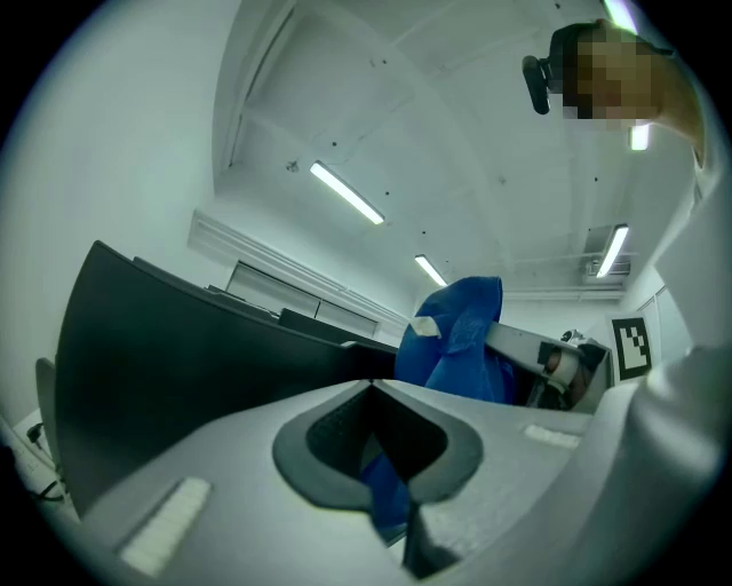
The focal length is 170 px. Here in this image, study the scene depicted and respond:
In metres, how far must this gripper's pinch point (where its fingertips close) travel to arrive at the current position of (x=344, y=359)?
0.044

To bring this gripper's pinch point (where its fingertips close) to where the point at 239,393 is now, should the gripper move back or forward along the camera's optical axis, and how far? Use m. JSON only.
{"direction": "back", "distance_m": 0.021}

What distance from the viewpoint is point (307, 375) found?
12.1 cm

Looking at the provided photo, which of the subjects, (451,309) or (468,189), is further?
(468,189)

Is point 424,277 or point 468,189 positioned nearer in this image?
point 468,189

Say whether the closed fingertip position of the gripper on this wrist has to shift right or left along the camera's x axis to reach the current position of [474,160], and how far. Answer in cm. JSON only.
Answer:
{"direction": "right", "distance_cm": 127.7}

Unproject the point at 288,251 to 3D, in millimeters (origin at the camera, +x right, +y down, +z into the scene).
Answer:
(-1352, -716, 2754)

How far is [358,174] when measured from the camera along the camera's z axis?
7.443 ft

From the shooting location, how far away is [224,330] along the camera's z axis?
8.9cm

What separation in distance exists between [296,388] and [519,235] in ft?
11.332

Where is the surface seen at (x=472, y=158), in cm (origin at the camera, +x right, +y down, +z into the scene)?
(126.2, -162.2, 157.3)

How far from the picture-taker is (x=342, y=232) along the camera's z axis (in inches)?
135.47

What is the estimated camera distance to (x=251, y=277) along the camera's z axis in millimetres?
2576

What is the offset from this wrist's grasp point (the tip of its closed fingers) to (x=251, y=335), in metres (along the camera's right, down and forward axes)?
(-0.085, -0.025, -0.011)

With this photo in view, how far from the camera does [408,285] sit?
466.2cm

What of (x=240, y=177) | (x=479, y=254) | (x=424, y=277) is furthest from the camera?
(x=424, y=277)

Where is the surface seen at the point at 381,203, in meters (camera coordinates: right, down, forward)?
(0.223, -1.498, 2.677)

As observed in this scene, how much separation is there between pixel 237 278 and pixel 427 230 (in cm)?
339.3

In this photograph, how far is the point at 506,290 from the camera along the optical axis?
10.268ft

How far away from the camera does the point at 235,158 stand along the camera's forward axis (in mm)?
2015

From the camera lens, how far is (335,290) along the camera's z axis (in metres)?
3.166

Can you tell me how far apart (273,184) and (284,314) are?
11.102 feet

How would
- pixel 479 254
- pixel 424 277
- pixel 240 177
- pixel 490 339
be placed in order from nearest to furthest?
1. pixel 490 339
2. pixel 240 177
3. pixel 479 254
4. pixel 424 277

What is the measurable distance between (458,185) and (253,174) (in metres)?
3.305

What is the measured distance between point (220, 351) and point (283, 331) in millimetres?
44

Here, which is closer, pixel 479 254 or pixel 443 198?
pixel 443 198
